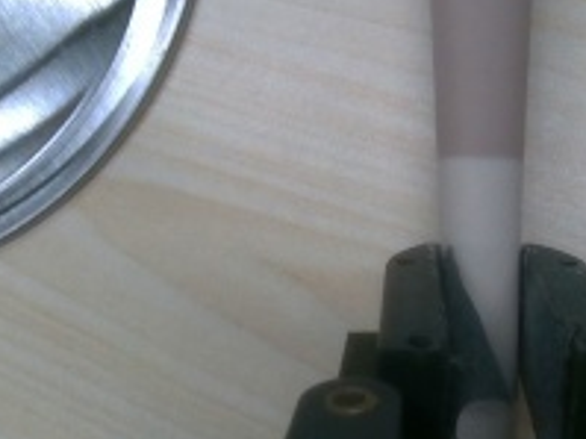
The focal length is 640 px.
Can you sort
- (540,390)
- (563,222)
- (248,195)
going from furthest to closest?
(248,195) → (563,222) → (540,390)

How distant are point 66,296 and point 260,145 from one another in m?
0.055

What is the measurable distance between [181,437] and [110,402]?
0.058 ft

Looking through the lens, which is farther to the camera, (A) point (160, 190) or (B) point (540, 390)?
(A) point (160, 190)

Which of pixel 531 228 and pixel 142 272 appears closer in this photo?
pixel 531 228

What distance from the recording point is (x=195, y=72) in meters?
0.149

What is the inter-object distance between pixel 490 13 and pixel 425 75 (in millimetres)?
45

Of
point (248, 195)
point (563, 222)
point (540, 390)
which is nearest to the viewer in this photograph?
point (540, 390)

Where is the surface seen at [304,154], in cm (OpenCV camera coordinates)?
(0.3, -1.4, 13.9)

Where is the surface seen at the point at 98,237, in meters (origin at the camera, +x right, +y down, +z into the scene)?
(-0.041, 0.004, 0.152)

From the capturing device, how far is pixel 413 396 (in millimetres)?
72

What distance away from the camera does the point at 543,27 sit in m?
0.126

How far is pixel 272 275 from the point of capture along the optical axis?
138mm

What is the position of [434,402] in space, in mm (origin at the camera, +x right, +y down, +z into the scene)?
(16, 21, 72)

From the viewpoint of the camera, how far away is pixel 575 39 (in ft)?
0.407

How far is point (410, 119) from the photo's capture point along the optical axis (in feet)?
0.436

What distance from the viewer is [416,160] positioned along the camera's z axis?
131 millimetres

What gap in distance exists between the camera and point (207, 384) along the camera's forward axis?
14.0 centimetres

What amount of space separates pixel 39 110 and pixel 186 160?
0.035m

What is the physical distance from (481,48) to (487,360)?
0.147ft

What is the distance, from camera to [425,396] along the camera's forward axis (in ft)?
0.236

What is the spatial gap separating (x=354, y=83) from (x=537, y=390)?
0.259 feet

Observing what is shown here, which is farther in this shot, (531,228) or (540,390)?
(531,228)
